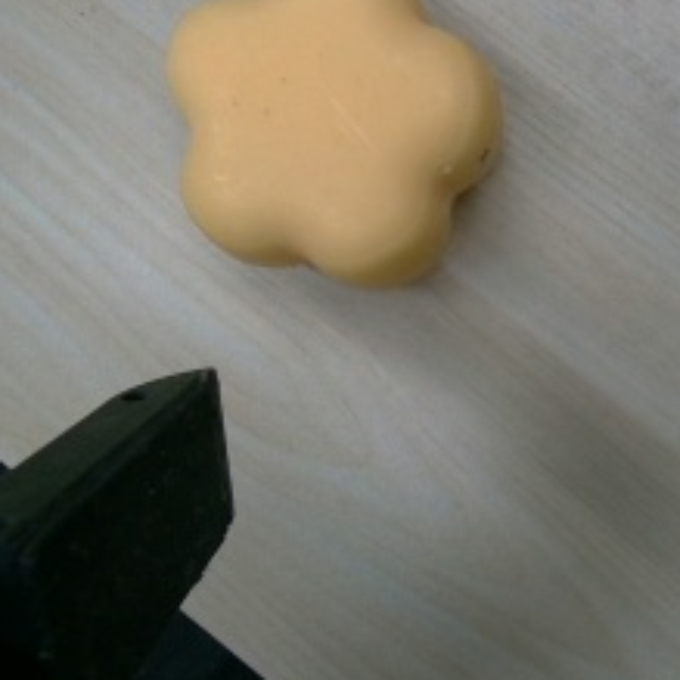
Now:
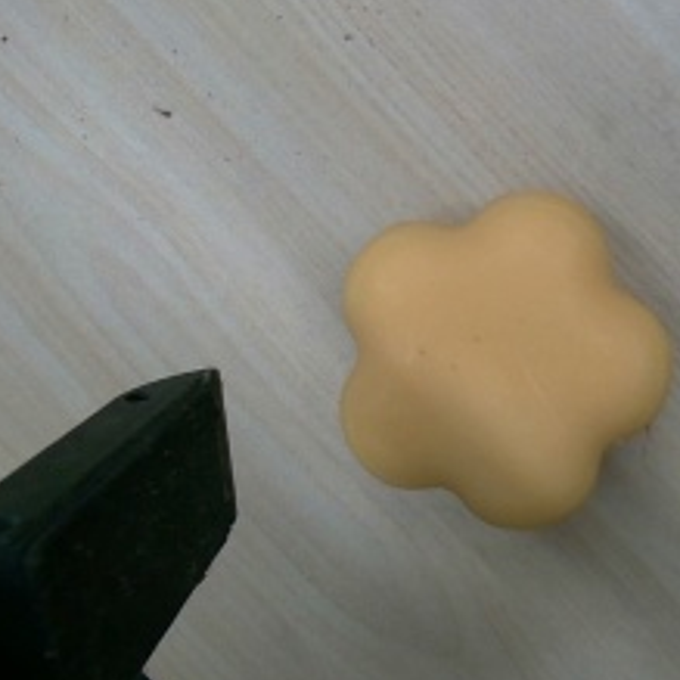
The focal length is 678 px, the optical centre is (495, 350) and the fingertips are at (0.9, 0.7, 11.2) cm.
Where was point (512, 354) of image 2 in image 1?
[319, 89]
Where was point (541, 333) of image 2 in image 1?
[343, 64]
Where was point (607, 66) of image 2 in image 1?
out of view
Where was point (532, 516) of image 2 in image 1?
[370, 256]
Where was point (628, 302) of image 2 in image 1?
[427, 27]
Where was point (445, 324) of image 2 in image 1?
[253, 72]
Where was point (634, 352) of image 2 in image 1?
[437, 65]
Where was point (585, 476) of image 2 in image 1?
[414, 203]
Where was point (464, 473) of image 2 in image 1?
[298, 223]
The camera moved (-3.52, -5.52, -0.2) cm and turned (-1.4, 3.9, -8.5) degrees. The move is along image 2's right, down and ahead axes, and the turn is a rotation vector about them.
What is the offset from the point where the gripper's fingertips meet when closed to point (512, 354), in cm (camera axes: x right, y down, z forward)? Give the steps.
In image 1: (319, 89)
Lens distortion: small
With the camera's turn undone = (319, 89) rotated by (1.4, -3.9, 8.5) degrees = (310, 37)
Disparity in y = 37 - 354 = -317 px
Pixels from centre = 37 - 350 = -313 px
Depth = (focal length * move down - pixels from centre * move ahead) / disparity = (678 * (-5.52) - (-313) * (-0.2)) / (-317) = (-3742.56 - 62.6) / (-317) = -3805.16 / (-317) = 12.0 cm
Right of the camera = (x - centre x) * depth / focal length = (512 - 495) * 12.0 / 678 = 0.3 cm
Down from the camera = (y - centre y) * depth / focal length = (354 - 350) * 12.0 / 678 = 0.1 cm
From the fingertips = (right, down, depth) - fingertips = (0.3, 0.1, 12.0) - (0.9, 0.7, 11.2) = (-0.6, -0.6, 0.8) cm
Is that point where the fingertips would close? maybe
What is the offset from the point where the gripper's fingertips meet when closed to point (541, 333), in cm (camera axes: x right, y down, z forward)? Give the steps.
In image 1: (343, 64)
Lens distortion: small
With the camera's turn undone = (343, 64) rotated by (1.4, -3.9, 8.5) degrees = (339, 16)
Disparity in y = 16 - 333 = -317 px
Pixels from centre = 16 - 350 = -334 px
Depth = (focal length * move down - pixels from centre * move ahead) / disparity = (678 * (-5.52) - (-334) * (-0.2)) / (-317) = (-3742.56 - 66.8) / (-317) = -3809.36 / (-317) = 12.0 cm
Right of the camera = (x - centre x) * depth / focal length = (541 - 495) * 12.0 / 678 = 0.8 cm
Down from the camera = (y - centre y) * depth / focal length = (333 - 350) * 12.0 / 678 = -0.3 cm
From the fingertips = (right, down, depth) - fingertips = (0.8, -0.3, 12.0) - (0.9, 0.7, 11.2) = (-0.1, -1.0, 0.8) cm
Is that point where the fingertips would close? maybe
